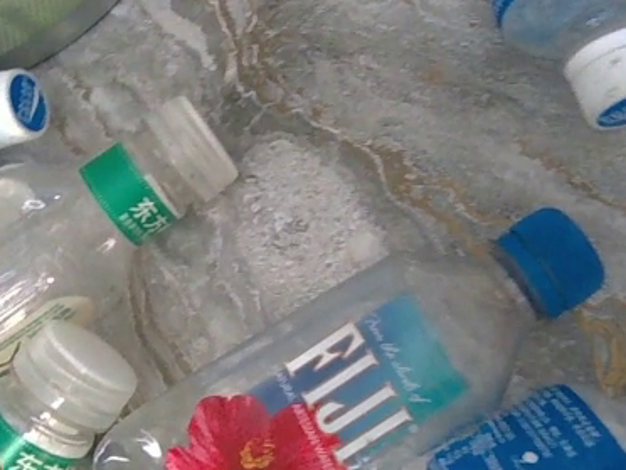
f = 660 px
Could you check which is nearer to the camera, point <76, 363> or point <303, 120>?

point <76, 363>

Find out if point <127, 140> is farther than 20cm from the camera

yes

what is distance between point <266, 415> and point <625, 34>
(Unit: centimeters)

about 15.7cm

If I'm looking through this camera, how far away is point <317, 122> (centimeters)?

about 26.9cm

